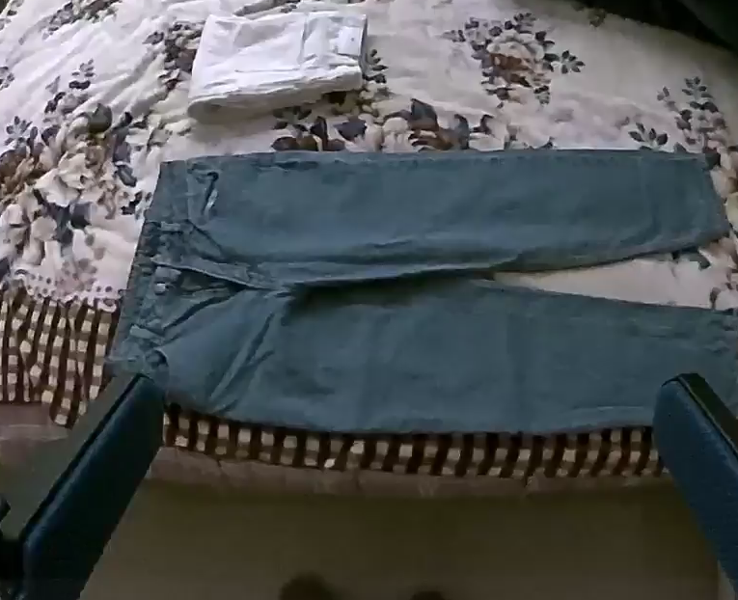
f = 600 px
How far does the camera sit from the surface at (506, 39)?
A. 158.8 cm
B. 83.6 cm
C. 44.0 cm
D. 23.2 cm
B.
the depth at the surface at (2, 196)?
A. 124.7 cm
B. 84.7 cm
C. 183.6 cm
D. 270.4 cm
B.
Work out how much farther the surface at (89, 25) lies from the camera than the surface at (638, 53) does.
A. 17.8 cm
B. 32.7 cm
A.
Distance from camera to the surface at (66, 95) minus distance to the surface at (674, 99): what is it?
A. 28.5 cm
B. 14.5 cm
B.
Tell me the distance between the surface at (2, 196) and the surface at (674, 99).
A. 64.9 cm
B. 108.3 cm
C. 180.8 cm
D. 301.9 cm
B.
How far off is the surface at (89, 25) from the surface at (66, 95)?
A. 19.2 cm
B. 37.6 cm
A.
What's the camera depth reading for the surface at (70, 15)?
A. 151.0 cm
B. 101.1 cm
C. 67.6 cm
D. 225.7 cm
B.
